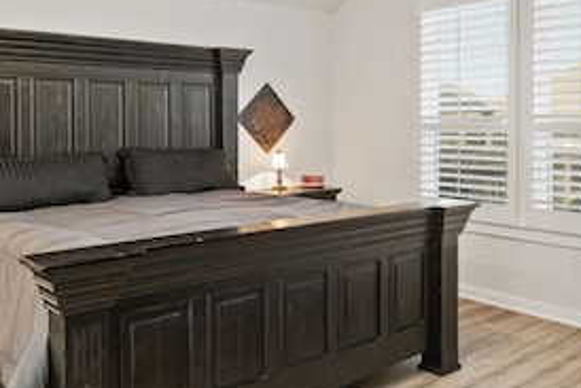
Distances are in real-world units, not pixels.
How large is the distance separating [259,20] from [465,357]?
3.18m

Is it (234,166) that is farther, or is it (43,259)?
(234,166)

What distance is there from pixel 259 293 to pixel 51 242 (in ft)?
2.86

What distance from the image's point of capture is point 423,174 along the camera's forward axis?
198 inches

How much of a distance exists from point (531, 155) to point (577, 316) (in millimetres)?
1087

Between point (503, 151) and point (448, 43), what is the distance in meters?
0.96

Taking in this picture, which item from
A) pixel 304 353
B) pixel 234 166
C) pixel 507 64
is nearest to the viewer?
pixel 304 353

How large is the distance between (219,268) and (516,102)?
2737 mm

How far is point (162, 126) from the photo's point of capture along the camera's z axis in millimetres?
4709

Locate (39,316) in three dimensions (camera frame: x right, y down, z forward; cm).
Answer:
(-87, 42, 235)

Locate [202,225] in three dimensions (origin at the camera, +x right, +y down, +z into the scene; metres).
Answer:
(-0.40, 0.14, 3.02)

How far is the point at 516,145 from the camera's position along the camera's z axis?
170 inches

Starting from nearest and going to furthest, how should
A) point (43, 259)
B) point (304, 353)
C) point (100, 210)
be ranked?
point (43, 259), point (304, 353), point (100, 210)

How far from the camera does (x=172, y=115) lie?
15.6ft

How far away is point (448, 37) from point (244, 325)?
10.0 feet

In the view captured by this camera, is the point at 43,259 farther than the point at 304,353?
No

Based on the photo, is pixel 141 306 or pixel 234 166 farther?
pixel 234 166

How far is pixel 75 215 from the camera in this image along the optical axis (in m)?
3.48

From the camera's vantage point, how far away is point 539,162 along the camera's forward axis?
4177 mm

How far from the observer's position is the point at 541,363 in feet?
11.4

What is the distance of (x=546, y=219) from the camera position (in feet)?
13.7

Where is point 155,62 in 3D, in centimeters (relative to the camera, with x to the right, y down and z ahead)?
(-97, -98, 463)

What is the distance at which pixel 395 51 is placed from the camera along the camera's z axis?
5.19m
